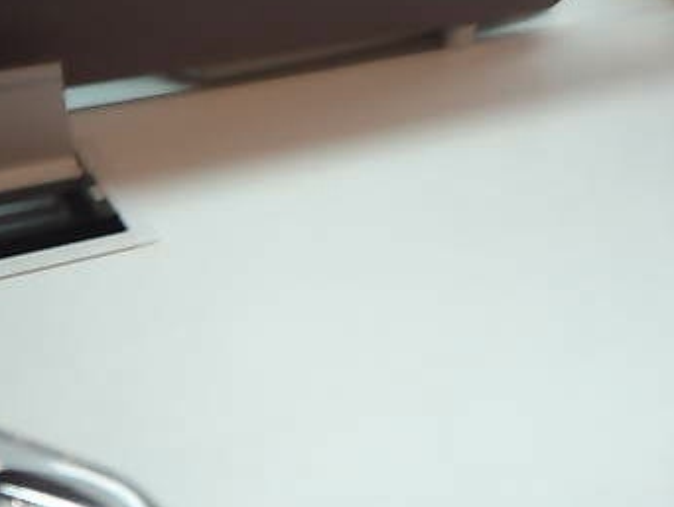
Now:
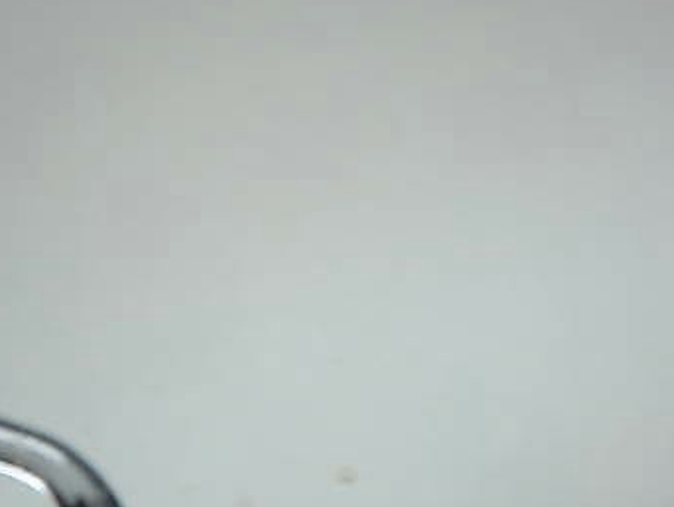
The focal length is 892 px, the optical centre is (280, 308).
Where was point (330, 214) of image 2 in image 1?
[160, 445]
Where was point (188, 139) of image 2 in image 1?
[68, 400]
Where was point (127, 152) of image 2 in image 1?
[27, 412]
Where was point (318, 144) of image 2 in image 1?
[154, 399]
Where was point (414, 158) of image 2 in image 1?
[216, 405]
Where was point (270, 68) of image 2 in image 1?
[125, 349]
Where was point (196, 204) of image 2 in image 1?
[72, 443]
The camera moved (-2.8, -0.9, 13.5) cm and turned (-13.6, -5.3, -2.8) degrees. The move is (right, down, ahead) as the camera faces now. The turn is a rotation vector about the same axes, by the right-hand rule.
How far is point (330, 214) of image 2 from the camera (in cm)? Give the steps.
Same point in image 1: (160, 445)
Lens distortion: small
With the camera's turn undone = (160, 445) rotated by (13.6, 5.3, 2.8) degrees = (243, 228)
Shift in x = 243 - 330 = -87 px
Pixels from centre = 243 - 280 = -37 px
Depth = (focal length × move right - pixels from centre × move ahead) / shift = (892 × (-2.8) - (-37) × 13.5) / (-87) = (-2497.6 - (-499.5)) / (-87) = -1998.1 / (-87) = 23.0 cm
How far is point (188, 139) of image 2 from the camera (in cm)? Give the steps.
Same point in image 1: (68, 400)
Lens distortion: small
With the camera's turn undone = (68, 400) rotated by (13.6, 5.3, 2.8) degrees = (154, 179)
Shift in y = 179 - 139 = 40 px
Pixels from centre = 179 - 308 = -129 px
Depth = (focal length × move down - pixels from centre × move ahead) / shift = (892 × (-0.9) - (-129) × 13.5) / 40 = (-802.8 - (-1741.5)) / 40 = 938.7 / 40 = 23.5 cm
